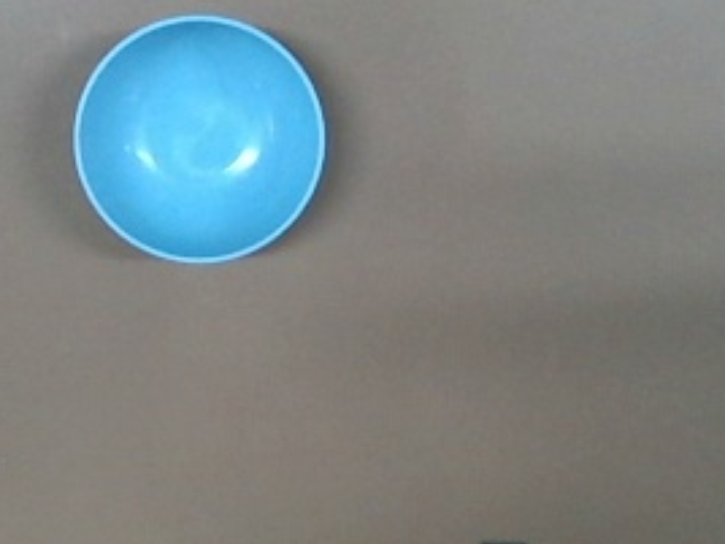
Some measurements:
[request] Along the viewing direction, how far away is the spot at pixel column 174, row 366? In meters, please.
[reply] Maybe 0.641m.
[request] Along the viewing direction, how far away is the spot at pixel column 182, row 491? In meters, please.
[reply] Maybe 0.658m.
[request] Along the viewing direction, how far away is the spot at pixel column 39, row 469? In meters, please.
[reply] Maybe 0.643m.
